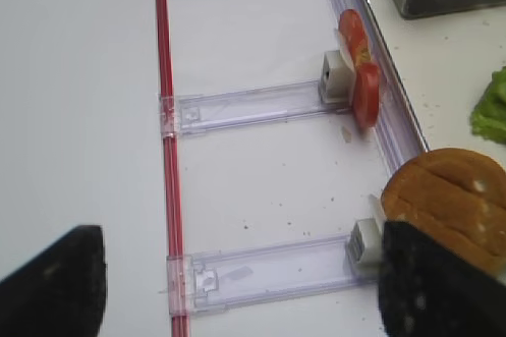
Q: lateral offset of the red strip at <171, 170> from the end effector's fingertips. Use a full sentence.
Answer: To be in line with the red strip at <171, 170>, the fingertips should slide 5 centimeters left.
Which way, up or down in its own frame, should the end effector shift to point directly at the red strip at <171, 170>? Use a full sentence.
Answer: To aim directly at the red strip at <171, 170>, the end effector must shift, in its own frame, down.
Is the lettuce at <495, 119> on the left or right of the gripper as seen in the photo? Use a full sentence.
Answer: To grasp the lettuce at <495, 119>, the jaws have to slide right.
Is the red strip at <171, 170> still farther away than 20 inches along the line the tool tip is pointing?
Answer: No
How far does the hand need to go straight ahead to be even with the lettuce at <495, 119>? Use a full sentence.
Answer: For the fingertips to be even with the lettuce at <495, 119>, the arm must advance 25 centimeters.
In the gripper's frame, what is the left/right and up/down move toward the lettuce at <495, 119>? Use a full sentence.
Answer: To line the gripper up with the lettuce at <495, 119> in its own frame, it should move 19 centimeters right and 5 centimeters down.
